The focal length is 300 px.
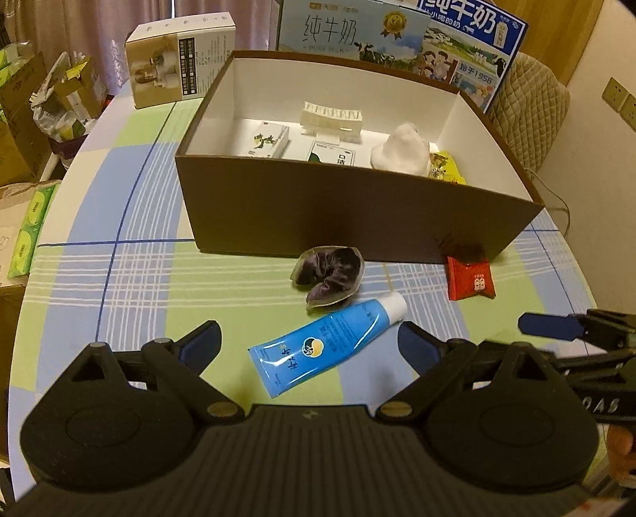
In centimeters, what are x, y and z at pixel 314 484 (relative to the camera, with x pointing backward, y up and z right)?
(-4.0, -4.0, 0.1)

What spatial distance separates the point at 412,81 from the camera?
1.187ft

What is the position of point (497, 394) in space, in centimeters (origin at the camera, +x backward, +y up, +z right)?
(-5.7, -3.6, 4.7)

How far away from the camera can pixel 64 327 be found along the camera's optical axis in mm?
212

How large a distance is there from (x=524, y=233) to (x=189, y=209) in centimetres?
45.9

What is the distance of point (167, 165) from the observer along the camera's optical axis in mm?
346

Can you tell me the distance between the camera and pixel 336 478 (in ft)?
0.135

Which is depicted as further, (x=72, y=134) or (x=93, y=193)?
(x=72, y=134)

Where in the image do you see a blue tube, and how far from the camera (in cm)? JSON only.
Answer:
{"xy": [326, 348], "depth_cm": 23.7}

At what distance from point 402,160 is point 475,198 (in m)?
0.144

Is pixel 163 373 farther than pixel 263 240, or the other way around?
pixel 263 240

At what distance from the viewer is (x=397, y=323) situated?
0.269 meters

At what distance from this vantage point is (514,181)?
274 millimetres

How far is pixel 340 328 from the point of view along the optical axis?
245 millimetres

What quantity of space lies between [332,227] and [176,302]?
158 millimetres

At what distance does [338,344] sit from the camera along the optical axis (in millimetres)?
238

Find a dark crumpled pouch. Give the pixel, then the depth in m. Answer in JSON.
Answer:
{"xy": [327, 274], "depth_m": 0.259}

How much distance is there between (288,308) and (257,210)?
0.093 meters

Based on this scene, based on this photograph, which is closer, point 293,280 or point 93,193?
point 293,280

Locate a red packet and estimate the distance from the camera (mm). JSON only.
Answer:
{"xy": [470, 278], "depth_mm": 287}

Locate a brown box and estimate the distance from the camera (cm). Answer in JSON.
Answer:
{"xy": [350, 216], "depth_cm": 24.5}

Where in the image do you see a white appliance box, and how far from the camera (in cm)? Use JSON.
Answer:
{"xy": [179, 59], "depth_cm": 36.9}
